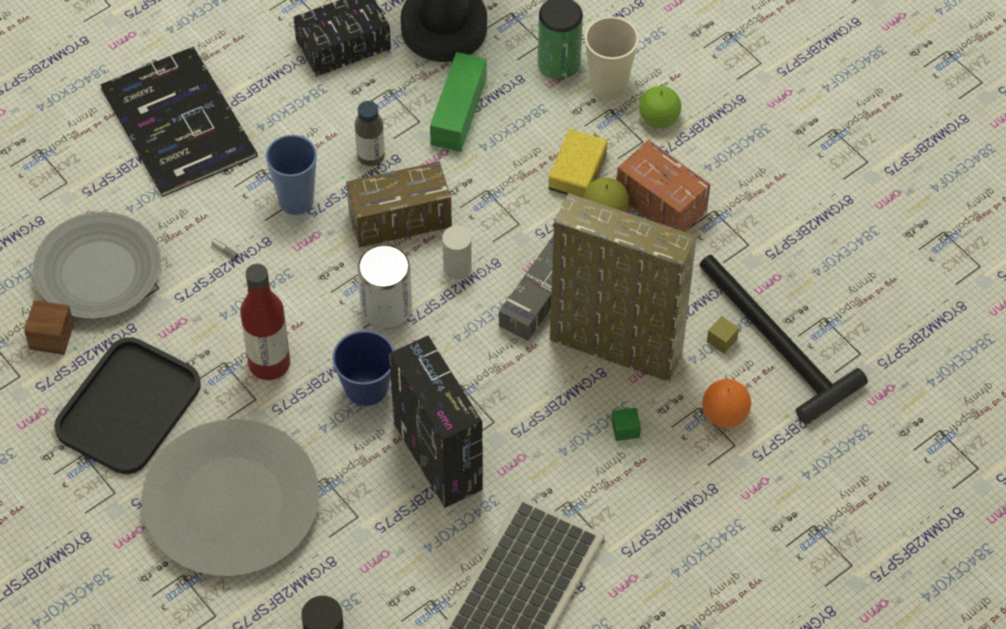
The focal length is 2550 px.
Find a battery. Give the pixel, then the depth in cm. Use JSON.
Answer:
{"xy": [225, 248], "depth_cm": 370.6}

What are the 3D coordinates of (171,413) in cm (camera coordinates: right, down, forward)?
(-46.3, 13.8, 356.8)

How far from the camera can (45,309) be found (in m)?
3.60

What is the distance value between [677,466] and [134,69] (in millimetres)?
1056

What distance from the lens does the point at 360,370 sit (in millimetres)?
3605

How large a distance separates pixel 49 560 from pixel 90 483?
5.02 inches

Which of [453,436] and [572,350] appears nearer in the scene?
[453,436]

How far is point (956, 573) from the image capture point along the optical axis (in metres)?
3.44

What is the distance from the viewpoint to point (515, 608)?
3394mm

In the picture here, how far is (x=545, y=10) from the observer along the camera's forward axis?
3.80 metres

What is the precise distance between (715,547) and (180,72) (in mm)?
1115

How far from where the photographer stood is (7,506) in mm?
3491

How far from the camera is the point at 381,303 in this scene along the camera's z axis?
3585 millimetres

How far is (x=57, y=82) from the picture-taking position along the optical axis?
12.728ft

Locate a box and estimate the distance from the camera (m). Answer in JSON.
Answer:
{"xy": [620, 286], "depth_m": 3.448}

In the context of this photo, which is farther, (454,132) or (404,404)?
(454,132)

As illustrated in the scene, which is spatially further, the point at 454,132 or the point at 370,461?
the point at 454,132

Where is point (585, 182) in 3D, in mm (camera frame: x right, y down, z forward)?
(122, -194, 3742)

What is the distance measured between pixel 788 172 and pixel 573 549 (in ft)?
2.34
